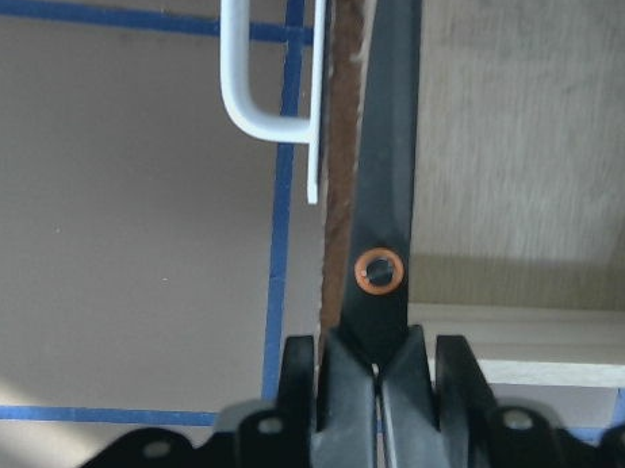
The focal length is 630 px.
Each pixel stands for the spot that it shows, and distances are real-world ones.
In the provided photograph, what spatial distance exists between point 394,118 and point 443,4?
0.114 metres

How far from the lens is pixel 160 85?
0.344 m

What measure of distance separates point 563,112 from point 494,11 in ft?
0.154

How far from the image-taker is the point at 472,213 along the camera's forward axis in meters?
0.248

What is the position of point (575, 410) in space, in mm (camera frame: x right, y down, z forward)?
(173, 116, 414)

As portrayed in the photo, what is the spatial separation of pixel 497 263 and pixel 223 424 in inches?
6.61

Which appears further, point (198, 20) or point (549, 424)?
point (198, 20)

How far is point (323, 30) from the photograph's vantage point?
0.178 meters

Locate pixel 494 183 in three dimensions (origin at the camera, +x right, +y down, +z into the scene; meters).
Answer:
(0.071, -0.020, 0.245)

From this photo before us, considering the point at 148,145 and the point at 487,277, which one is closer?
the point at 487,277

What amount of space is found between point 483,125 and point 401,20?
118 millimetres

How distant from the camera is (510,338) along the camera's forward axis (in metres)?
0.238

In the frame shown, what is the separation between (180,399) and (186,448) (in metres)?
0.301

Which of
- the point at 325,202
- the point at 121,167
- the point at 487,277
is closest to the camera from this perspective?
the point at 325,202

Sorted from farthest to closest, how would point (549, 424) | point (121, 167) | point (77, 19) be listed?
point (121, 167) > point (77, 19) > point (549, 424)

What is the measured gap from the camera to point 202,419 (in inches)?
15.80

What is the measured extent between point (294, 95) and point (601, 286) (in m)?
0.187

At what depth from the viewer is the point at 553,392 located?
1.345 feet

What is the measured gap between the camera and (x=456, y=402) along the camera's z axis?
129 millimetres

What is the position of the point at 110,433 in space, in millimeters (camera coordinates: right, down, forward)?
(-125, 124, 401)

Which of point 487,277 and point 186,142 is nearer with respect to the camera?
point 487,277

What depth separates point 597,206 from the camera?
0.248 metres

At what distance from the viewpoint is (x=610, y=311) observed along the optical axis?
0.260 metres
